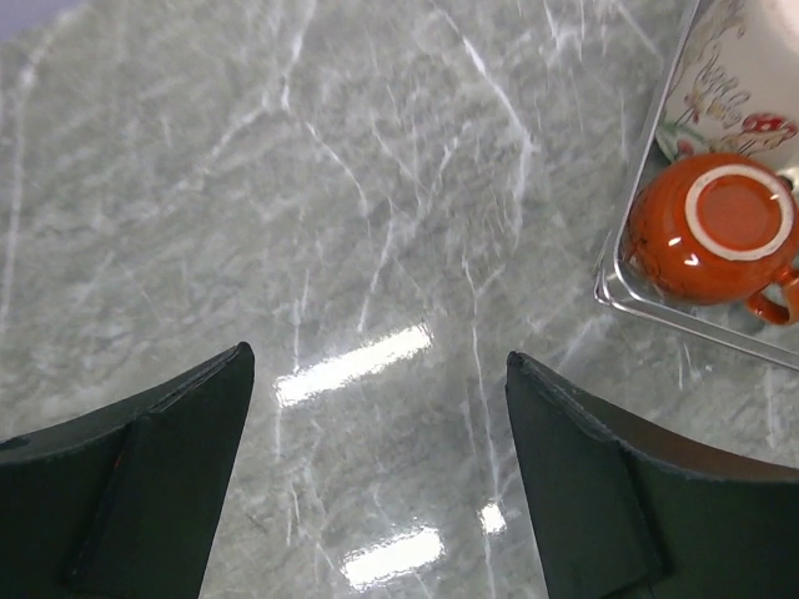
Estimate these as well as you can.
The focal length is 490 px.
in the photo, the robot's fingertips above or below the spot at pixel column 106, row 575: above
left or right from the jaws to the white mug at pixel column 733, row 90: right
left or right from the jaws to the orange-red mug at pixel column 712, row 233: right
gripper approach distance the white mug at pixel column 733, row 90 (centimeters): 15.0
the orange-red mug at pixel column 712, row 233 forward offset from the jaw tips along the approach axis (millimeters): 99
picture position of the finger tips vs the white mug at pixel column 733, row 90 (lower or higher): lower
